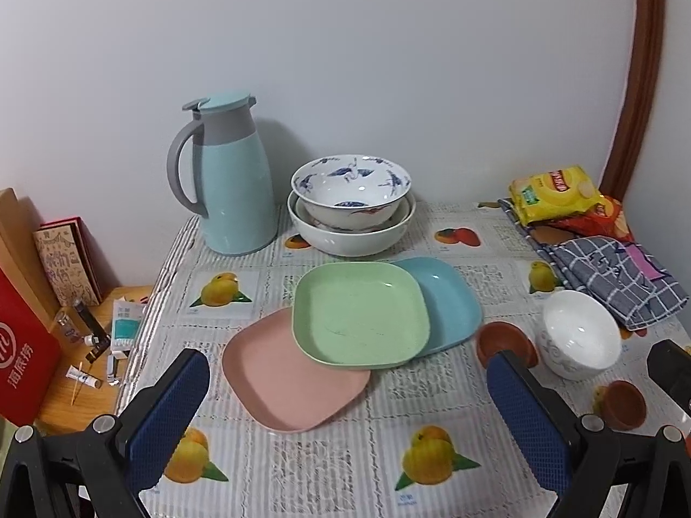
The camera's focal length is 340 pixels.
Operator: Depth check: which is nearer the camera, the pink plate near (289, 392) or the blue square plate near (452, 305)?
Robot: the pink plate
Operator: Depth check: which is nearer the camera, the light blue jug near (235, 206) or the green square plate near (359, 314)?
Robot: the green square plate
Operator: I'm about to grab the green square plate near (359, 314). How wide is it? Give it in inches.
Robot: ~5.7 in
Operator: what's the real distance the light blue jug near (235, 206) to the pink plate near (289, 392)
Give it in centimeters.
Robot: ~27.3 cm
